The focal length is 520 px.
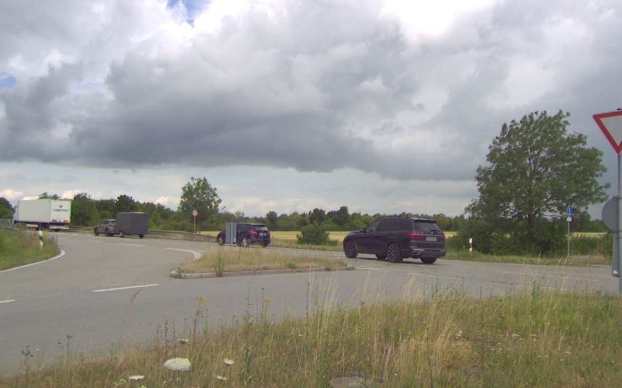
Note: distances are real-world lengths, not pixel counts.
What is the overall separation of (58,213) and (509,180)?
169 ft

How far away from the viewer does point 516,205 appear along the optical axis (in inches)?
1377

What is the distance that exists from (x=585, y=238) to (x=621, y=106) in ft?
123

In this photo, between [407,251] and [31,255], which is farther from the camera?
[407,251]

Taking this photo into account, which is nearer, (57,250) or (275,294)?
(275,294)

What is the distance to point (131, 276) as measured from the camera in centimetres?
1224

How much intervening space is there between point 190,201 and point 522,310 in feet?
137

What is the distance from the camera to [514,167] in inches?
1297

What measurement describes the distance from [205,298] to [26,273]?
657 cm

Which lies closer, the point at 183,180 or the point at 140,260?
the point at 140,260

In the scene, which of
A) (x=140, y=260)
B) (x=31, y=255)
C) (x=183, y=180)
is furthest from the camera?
(x=183, y=180)

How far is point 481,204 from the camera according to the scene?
107ft

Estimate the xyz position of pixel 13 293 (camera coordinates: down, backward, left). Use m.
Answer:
(1.82, -9.26, 5.62)

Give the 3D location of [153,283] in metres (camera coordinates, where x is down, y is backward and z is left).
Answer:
(1.88, -10.98, 3.44)

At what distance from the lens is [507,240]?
109ft

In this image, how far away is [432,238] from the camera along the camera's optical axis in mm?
20139

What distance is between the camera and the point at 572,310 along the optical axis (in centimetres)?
690

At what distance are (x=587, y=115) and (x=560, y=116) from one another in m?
25.7

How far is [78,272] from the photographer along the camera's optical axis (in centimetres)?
1301

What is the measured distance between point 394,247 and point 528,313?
14.3 metres

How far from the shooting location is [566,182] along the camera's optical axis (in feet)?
103

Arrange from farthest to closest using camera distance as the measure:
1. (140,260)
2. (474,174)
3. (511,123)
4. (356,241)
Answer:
(474,174) → (511,123) → (356,241) → (140,260)

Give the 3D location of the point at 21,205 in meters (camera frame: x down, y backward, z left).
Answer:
(1.47, -68.47, 40.24)
